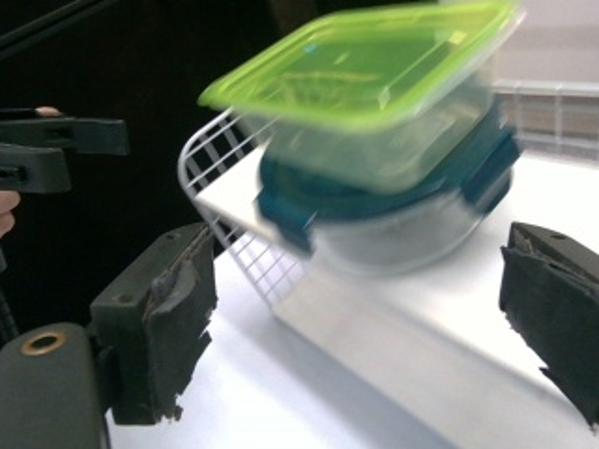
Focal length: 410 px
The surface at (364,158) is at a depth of 7.4 inches.
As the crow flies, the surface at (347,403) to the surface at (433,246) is 10.1 inches.
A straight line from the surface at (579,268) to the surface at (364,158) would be 4.9 inches long.
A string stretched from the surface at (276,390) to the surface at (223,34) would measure 46.2 inches.
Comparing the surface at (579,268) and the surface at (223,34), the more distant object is the surface at (223,34).
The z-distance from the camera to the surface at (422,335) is 16.3 inches.
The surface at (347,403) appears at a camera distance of 16.1 inches.
